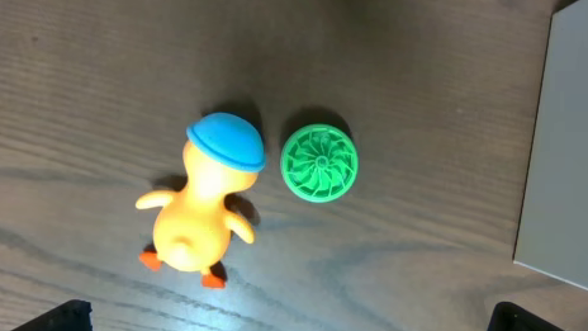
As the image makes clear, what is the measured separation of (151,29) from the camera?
0.29 metres

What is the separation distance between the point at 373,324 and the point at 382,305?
1.5cm

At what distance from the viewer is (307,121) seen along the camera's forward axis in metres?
0.30

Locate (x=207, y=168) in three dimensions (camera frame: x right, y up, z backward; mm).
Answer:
(-53, -2, -251)

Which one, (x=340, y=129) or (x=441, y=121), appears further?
(x=441, y=121)

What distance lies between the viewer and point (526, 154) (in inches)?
12.12

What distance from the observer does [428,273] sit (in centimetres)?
30.2

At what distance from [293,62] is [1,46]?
8.14 inches

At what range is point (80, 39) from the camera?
290 mm

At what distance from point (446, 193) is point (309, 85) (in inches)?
5.01

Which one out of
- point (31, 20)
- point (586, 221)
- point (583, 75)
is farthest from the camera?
point (31, 20)

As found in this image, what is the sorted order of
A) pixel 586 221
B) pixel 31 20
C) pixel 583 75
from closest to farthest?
1. pixel 586 221
2. pixel 583 75
3. pixel 31 20

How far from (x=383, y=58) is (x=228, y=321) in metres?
0.22

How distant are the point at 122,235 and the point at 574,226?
29.5 cm

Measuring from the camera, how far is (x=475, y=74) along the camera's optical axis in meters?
0.31

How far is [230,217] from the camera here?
0.27 meters

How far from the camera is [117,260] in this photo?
289 mm

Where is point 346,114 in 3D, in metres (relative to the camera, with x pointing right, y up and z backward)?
(0.038, 0.036, -0.300)

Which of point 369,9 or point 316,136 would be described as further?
point 369,9

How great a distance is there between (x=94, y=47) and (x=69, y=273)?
162 mm

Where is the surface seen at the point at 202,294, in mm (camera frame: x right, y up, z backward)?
(-66, -93, -292)

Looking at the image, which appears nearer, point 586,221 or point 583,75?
point 586,221

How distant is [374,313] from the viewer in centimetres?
30.0
